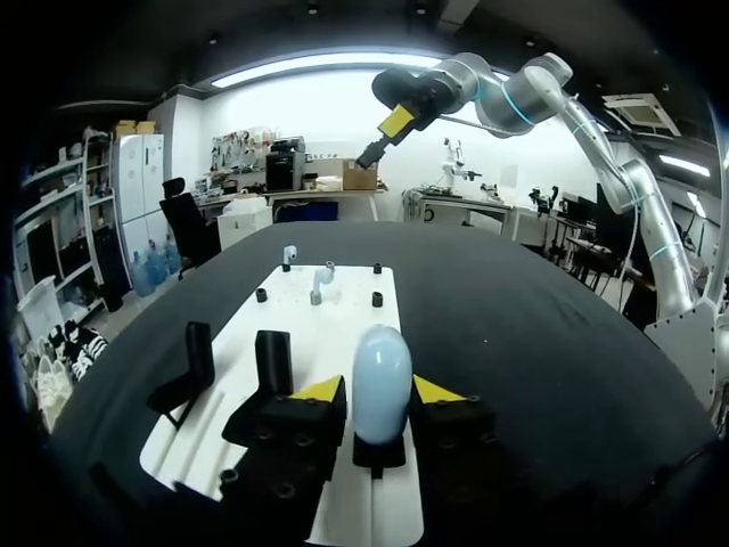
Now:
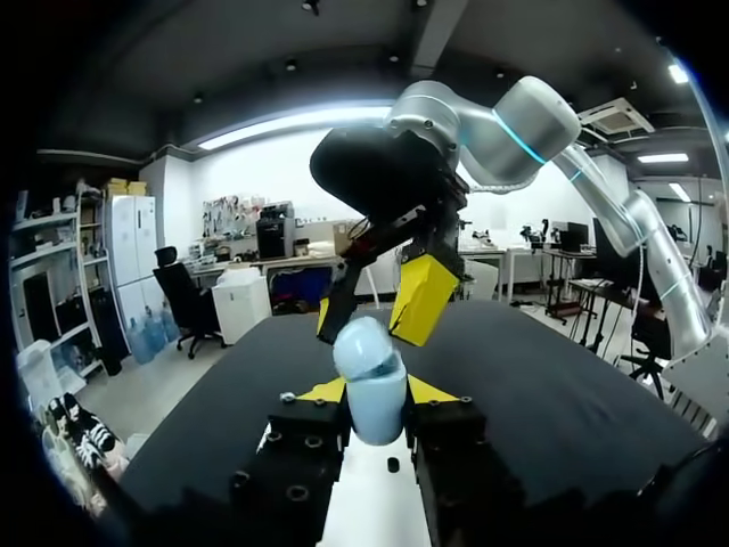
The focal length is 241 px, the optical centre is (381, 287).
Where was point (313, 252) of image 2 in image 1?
[321, 186]
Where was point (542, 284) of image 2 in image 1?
[544, 250]
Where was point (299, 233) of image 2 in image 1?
[308, 167]
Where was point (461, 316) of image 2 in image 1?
[456, 233]
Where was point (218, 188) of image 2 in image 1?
[229, 124]
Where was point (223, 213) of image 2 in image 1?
[233, 148]
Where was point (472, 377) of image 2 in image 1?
[458, 266]
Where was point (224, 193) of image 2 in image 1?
[235, 128]
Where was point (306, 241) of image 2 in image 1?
[315, 175]
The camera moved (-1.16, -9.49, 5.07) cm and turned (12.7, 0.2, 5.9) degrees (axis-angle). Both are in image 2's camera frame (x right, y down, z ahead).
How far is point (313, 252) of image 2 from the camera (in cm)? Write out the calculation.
In image 1: (321, 186)
Lens distortion: too large to triangulate
Estimated depth ≈ 249.7 cm
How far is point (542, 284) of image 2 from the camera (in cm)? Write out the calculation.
In image 1: (544, 250)
Lens distortion: too large to triangulate
Estimated depth ≈ 319.7 cm
